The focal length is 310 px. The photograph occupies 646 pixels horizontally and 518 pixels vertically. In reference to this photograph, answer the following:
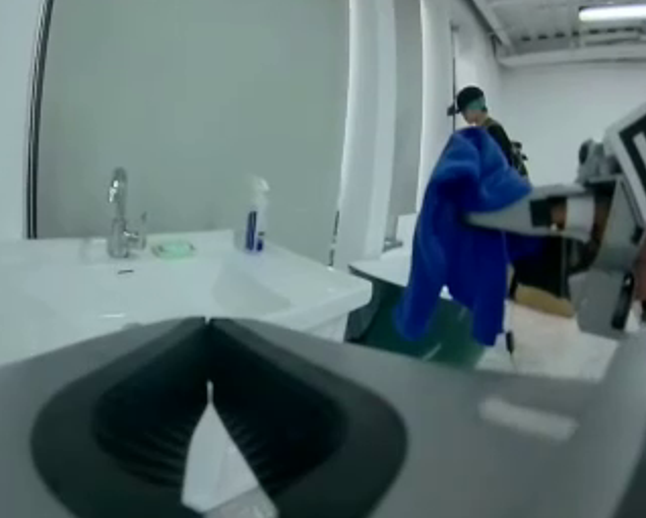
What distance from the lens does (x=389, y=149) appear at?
5.818ft

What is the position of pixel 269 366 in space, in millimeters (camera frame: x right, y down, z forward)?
(-13, 30, 87)

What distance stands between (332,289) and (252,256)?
29.1cm

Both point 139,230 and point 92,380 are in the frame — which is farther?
point 139,230

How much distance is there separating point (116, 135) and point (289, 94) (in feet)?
2.718

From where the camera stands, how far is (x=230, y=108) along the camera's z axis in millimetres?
1074

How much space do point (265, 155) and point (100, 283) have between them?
92.1 cm

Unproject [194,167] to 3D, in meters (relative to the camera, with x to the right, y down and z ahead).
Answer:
(-0.467, -0.330, 1.034)

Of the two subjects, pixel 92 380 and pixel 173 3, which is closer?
pixel 92 380

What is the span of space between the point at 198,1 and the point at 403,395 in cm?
129.6

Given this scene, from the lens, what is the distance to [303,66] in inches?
51.63

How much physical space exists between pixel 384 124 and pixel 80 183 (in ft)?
5.153

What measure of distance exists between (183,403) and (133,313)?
50.1 cm

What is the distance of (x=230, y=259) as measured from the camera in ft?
2.906

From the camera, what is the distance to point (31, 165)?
0.592 metres

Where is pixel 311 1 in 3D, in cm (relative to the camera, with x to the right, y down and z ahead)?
(4.9, -127.4, 124.2)

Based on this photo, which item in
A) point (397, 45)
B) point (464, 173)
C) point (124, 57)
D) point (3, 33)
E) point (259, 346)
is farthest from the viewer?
point (397, 45)

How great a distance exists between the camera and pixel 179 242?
0.847 metres

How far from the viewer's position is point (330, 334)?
2.742 feet

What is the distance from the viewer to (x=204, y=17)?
0.850 metres

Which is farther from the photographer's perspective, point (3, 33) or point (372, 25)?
point (372, 25)

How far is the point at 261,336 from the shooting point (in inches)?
3.87

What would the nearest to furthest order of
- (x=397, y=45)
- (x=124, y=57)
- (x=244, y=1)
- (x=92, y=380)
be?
(x=92, y=380) → (x=124, y=57) → (x=244, y=1) → (x=397, y=45)
